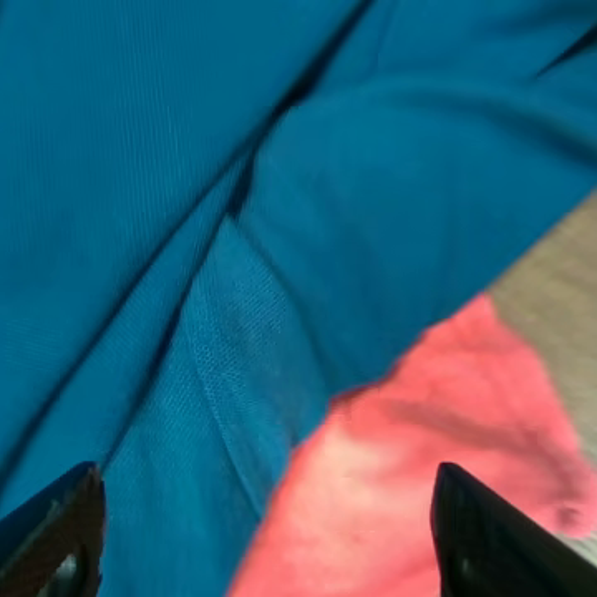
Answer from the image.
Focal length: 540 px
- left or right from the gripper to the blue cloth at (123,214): left
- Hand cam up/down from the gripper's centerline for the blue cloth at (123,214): up
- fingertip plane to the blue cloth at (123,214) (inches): 2.3
